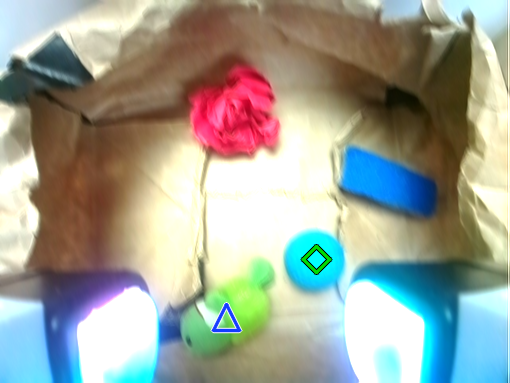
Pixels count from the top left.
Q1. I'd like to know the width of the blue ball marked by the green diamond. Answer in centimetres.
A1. About 3.9 cm, judging by the image.

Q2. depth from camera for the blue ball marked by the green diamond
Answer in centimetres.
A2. 16.5 cm from the camera.

